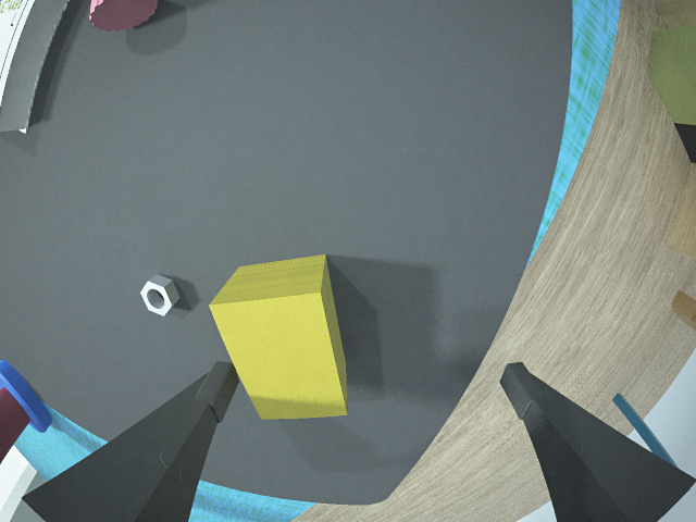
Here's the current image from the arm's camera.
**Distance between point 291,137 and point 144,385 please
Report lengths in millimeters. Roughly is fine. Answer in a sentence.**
The actual distance between point 291,137 and point 144,385 is close to 143 millimeters.

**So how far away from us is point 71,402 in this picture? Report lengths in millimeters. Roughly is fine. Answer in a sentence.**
Point 71,402 has a depth from the camera of 130 millimeters.

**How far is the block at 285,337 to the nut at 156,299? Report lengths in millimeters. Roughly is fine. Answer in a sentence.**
The block at 285,337 and the nut at 156,299 are 62 millimeters apart.

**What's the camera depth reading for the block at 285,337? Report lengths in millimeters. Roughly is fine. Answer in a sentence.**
The distance from the camera to the block at 285,337 comes out to 71 millimeters.

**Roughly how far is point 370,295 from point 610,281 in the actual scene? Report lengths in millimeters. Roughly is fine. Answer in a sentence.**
The estimated distance from point 610,281 to point 370,295 is 1479 millimeters.

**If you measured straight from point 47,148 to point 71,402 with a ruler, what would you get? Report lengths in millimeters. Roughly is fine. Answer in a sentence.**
Going straight from point 47,148 to point 71,402 covers 197 millimeters.

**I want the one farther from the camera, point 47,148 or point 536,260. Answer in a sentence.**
Of the two, point 47,148 and point 536,260, the farther is point 536,260.

